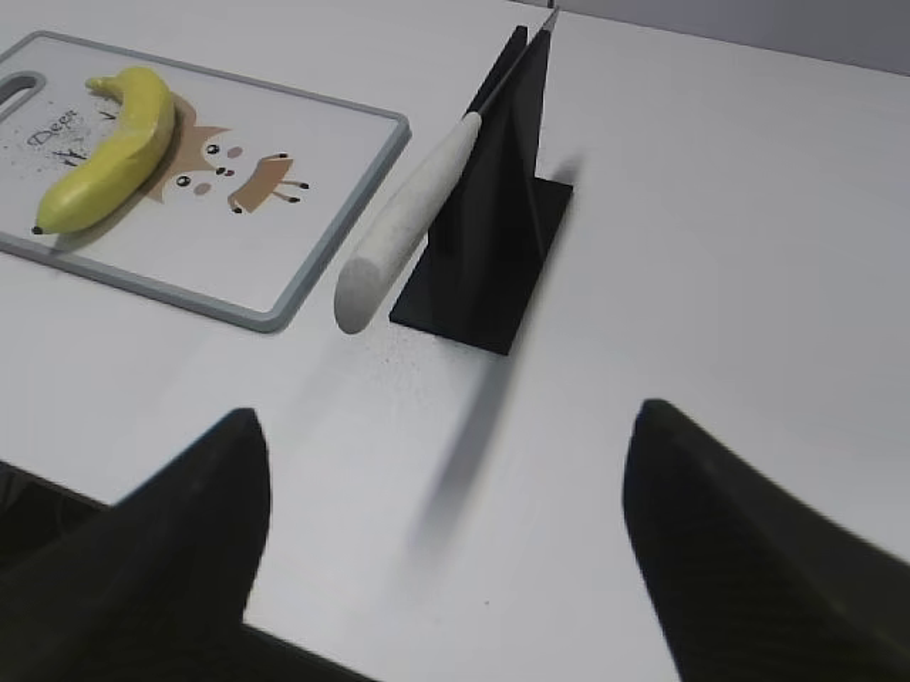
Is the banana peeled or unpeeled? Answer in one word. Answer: Unpeeled
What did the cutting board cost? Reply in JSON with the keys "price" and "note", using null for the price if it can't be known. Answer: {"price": null, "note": "The photo doesn't show what the cutting board cost, so I can't tell."}
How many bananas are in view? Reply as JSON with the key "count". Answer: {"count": 1}
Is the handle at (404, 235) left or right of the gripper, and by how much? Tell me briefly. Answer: Just about 15 mm left.
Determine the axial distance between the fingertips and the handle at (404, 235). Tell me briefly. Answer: The handle at (404, 235): 165 mm.
